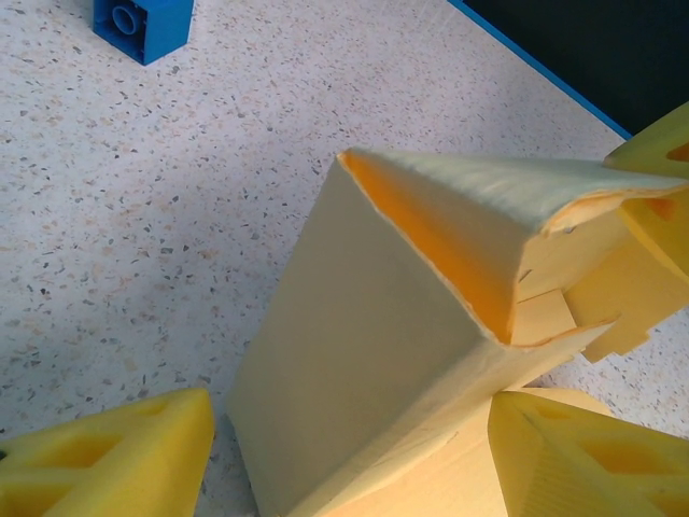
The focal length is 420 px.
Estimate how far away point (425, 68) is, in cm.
37.4
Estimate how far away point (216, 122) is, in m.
0.226
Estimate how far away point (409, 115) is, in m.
0.317
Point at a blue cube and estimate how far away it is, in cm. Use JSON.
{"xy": [146, 29], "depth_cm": 20.9}
